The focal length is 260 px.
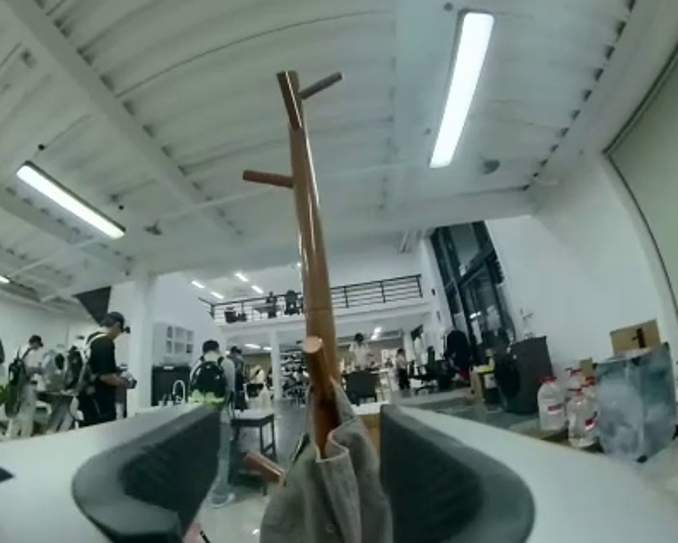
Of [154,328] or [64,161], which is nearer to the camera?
[64,161]

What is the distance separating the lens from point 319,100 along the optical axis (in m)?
1.996

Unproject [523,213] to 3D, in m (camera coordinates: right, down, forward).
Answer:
(2.863, -0.879, 3.671)

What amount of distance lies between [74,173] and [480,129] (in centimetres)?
450.6

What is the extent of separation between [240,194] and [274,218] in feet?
2.438

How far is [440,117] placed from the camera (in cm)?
185.2

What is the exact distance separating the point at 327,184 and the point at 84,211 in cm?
277.3

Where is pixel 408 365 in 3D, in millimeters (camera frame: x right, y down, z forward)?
(1325, 1741, 4714)

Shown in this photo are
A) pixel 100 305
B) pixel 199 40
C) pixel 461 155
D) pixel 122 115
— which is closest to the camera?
pixel 199 40

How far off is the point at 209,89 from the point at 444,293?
4.734 metres

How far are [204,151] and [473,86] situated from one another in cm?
237.7

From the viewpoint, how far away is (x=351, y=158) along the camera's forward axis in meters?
2.719

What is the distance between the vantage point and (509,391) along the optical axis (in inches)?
138.97

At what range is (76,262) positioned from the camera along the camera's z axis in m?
3.297

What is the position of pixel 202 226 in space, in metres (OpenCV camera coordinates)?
(-1.897, -0.641, 3.279)

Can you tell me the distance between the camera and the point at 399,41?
1595 millimetres

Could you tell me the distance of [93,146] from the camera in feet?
5.501

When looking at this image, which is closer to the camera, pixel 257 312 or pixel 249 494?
pixel 249 494

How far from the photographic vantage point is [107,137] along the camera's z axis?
167.1 centimetres

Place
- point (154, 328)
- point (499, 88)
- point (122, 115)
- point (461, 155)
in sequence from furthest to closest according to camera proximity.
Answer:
point (154, 328) → point (461, 155) → point (499, 88) → point (122, 115)

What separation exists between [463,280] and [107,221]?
5578 millimetres

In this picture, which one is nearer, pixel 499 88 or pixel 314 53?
pixel 314 53

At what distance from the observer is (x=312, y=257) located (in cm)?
30.9
